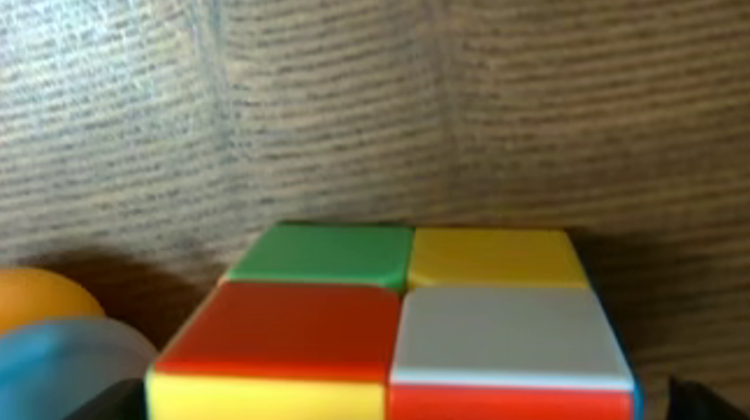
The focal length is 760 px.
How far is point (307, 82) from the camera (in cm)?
12.0
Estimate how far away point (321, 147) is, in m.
0.122
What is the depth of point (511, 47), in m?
0.117
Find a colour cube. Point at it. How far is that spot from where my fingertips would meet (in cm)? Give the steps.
Where the fingertips would meet: at (410, 417), depth ≈ 9.5 cm
Colour cube: at (398, 402), depth ≈ 7.4 cm
Ahead = object depth - fingertip depth = 7.4 - 9.5 = -2.1 cm
Right of the fingertips ≈ -0.1 cm
Down from the fingertips ≈ -0.9 cm
Distance = sqrt(ahead^2 + right^2 + down^2) = sqrt((-2.1)^2 + (-0.1)^2 + (-0.9)^2) = 2.3 cm
